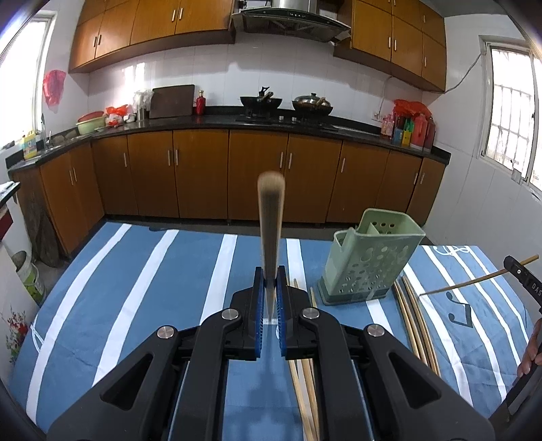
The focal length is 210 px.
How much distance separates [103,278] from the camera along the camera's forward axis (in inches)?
10.95

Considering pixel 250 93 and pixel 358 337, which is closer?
pixel 358 337

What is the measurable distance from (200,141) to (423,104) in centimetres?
217.0

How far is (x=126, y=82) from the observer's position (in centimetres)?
133.4

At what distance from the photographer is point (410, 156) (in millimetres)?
1366

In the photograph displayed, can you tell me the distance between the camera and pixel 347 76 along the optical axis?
1.511 meters

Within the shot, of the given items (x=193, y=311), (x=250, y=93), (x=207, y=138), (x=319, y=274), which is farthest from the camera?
(x=250, y=93)

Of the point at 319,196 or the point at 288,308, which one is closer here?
the point at 288,308

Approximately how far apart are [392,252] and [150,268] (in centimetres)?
39.6

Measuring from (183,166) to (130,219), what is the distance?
0.717 metres

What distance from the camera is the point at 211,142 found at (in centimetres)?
124.2

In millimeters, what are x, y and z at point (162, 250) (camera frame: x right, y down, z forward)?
(-212, 60, 371)

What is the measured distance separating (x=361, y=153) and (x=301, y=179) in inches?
19.37

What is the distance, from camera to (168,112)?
1512 millimetres

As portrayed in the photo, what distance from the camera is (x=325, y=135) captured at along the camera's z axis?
127.5cm

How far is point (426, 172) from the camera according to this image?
1440mm

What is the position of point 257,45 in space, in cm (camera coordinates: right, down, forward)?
(-10.9, -150.7, 133.7)

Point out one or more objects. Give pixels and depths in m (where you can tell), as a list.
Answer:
- striped blue desk (142, 291): 0.280 m
- wooden chopstick (270, 223)
- green perforated utensil holder (369, 267): 0.268 m
